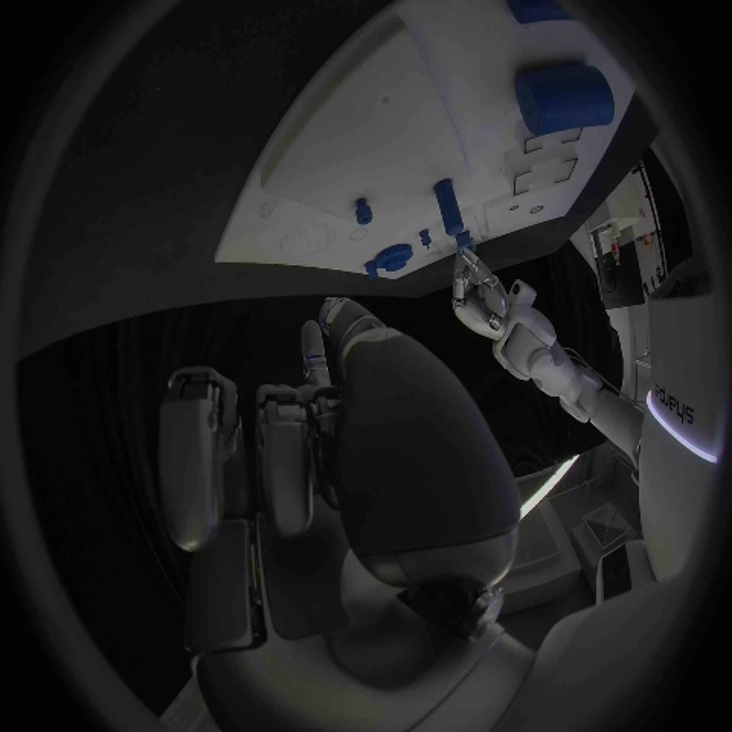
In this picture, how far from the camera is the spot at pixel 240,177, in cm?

10.6 cm

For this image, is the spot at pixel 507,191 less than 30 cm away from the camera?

Yes

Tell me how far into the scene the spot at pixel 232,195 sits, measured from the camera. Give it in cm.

11.8 cm

